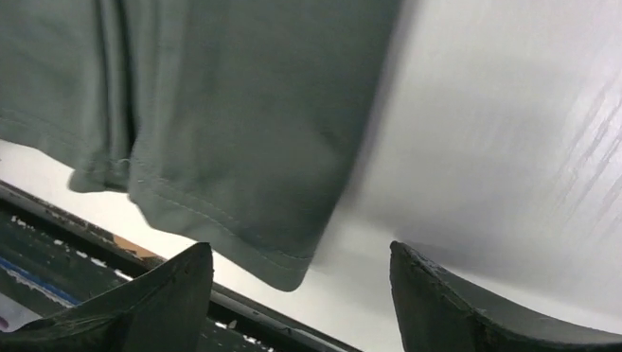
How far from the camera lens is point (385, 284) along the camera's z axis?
6.34 inches

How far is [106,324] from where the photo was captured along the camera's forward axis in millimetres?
72

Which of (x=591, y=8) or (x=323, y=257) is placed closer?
(x=591, y=8)

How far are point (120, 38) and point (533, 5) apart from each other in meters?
0.133

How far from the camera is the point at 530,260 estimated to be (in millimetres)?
132

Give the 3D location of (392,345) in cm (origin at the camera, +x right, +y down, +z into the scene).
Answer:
(3.6, 7.5, 18.0)

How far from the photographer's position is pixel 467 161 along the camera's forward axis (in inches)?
4.89

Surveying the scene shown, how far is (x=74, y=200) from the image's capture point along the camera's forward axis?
0.741 feet

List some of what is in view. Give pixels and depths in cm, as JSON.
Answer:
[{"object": "hem", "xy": [275, 267], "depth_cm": 15.8}]

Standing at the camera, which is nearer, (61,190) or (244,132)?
(244,132)

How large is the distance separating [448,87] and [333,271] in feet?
0.289

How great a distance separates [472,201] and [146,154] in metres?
0.121

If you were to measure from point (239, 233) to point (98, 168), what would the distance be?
76 millimetres

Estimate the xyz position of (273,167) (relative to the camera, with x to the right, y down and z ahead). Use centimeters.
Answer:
(-1.3, -0.3, 14.2)

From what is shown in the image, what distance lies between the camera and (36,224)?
0.269m

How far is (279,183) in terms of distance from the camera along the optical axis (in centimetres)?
14.3

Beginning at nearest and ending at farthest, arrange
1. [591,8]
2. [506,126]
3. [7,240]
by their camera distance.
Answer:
[591,8]
[506,126]
[7,240]

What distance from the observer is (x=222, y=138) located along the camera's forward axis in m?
0.145
